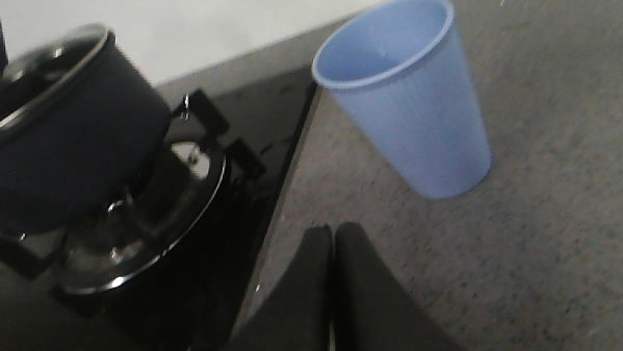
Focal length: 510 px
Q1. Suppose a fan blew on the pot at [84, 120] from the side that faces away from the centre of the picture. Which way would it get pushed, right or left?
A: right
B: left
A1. A

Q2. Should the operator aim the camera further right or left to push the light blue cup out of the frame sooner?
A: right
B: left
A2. B

